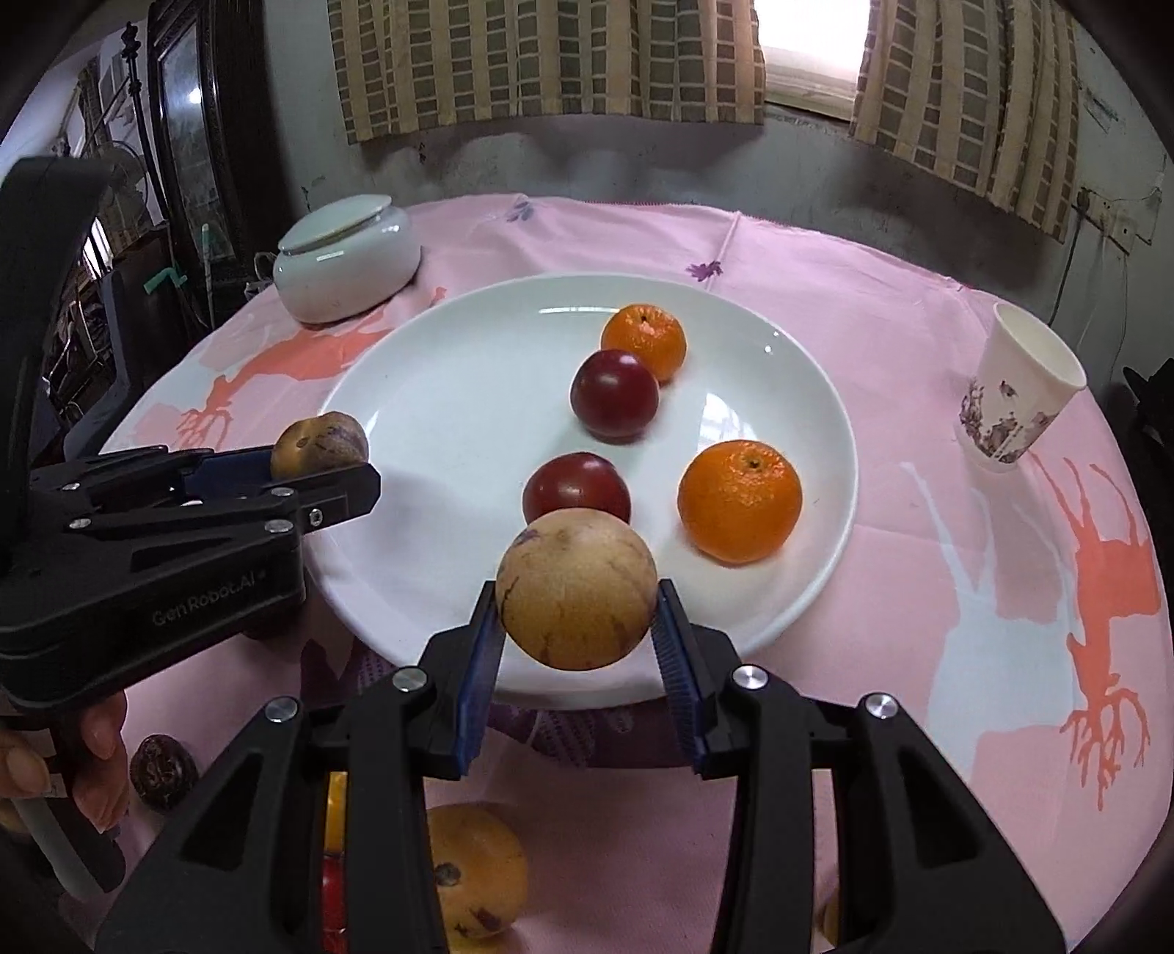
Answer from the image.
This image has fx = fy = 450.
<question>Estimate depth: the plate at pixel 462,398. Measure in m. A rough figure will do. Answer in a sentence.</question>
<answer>The distance from the camera to the plate at pixel 462,398 is 0.24 m.</answer>
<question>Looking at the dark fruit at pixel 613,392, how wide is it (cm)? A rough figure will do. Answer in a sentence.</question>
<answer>A gripper closing on the dark fruit at pixel 613,392 needs an opening of about 4 cm.</answer>
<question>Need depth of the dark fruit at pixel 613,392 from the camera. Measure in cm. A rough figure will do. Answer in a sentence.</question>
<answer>The z-distance from the camera to the dark fruit at pixel 613,392 is 19 cm.</answer>
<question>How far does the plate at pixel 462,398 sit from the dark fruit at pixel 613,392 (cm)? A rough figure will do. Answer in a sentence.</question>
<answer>The estimated distance from the plate at pixel 462,398 to the dark fruit at pixel 613,392 is 9 cm.</answer>
